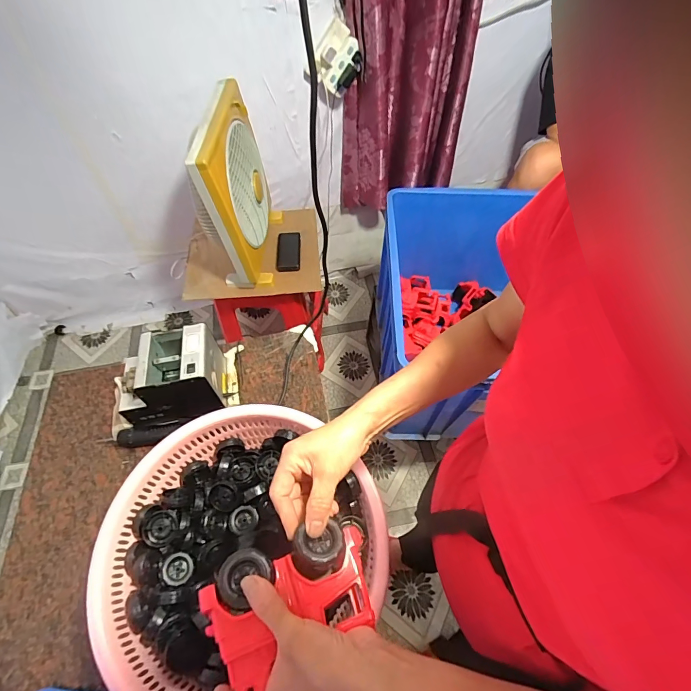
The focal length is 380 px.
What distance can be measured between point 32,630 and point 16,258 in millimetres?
1349

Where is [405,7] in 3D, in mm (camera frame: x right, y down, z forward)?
(186, -1051, 1182)

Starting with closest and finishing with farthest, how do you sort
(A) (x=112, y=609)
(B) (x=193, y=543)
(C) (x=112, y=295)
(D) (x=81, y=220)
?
(A) (x=112, y=609) → (B) (x=193, y=543) → (D) (x=81, y=220) → (C) (x=112, y=295)

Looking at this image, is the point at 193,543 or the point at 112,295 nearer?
the point at 193,543

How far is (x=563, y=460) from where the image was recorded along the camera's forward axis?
0.225 meters

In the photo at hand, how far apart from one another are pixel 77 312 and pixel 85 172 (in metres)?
0.657

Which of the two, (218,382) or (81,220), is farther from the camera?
(81,220)

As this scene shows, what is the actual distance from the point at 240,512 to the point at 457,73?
1.447 metres

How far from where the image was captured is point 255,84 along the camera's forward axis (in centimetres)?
118.1

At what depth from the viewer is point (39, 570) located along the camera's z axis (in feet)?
2.080

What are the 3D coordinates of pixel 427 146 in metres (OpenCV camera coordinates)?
(0.300, -0.725, 1.386)

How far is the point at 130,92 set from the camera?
3.534 ft

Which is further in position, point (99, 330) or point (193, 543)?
point (99, 330)

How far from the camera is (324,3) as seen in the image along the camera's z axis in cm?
112.2

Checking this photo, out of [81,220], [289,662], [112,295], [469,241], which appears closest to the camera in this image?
[289,662]

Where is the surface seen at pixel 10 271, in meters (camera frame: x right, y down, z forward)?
(-1.276, -0.280, 1.450)

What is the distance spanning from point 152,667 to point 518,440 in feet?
1.804

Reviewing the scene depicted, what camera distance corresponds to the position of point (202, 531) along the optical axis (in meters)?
0.598

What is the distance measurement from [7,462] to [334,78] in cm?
174.8

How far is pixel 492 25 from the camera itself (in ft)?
3.961

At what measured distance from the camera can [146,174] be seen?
54.62 inches

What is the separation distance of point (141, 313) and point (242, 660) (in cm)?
172.7

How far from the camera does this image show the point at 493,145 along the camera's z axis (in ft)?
5.117
